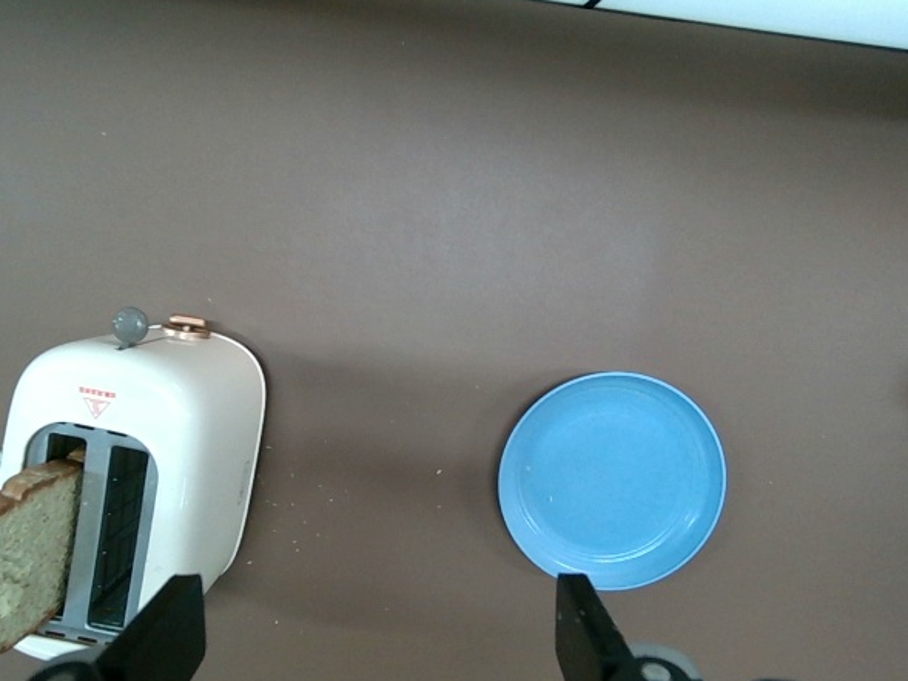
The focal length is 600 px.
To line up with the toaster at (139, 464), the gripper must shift left.
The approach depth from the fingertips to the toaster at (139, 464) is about 9.3 inches.
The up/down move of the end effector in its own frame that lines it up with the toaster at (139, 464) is 1.2 inches down.
